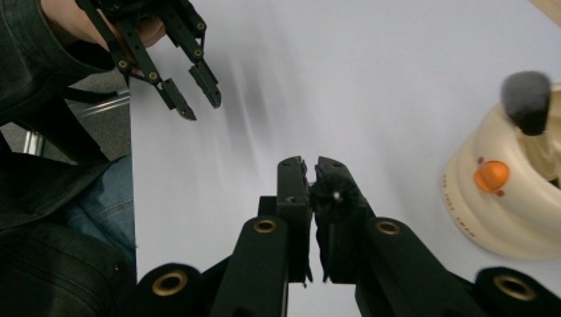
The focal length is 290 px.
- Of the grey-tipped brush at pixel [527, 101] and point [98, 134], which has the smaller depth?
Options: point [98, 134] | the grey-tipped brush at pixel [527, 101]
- the grey-tipped brush at pixel [527, 101]
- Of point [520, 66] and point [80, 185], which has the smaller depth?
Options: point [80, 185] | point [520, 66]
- point [520, 66]
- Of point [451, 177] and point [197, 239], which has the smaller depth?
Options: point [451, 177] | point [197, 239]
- point [451, 177]
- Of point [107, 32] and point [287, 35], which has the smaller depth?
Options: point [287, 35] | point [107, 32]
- point [107, 32]
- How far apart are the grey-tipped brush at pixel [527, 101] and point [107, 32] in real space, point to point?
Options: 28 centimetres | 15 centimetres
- 28 centimetres
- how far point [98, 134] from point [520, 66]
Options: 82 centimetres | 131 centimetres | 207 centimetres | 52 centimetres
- 131 centimetres
